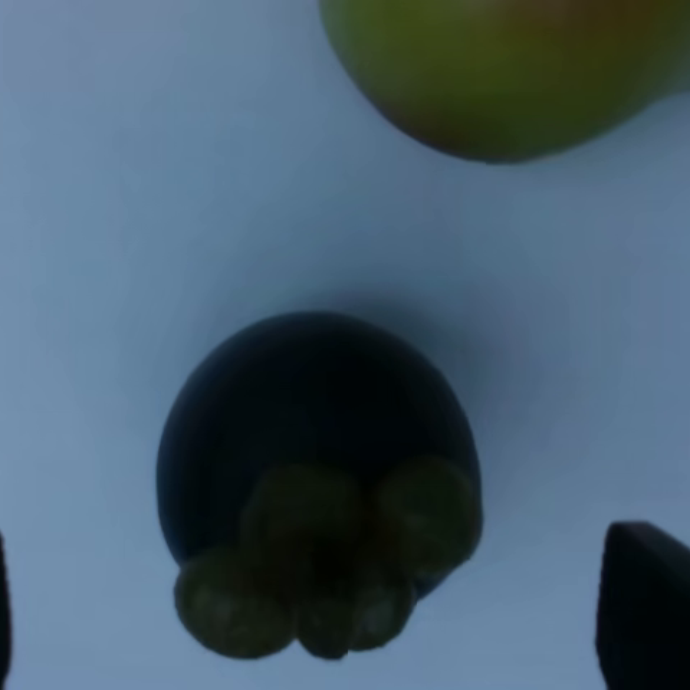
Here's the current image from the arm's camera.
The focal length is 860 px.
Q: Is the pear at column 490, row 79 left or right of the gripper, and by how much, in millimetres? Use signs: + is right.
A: 28
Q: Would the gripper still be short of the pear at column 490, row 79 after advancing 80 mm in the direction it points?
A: Nope.
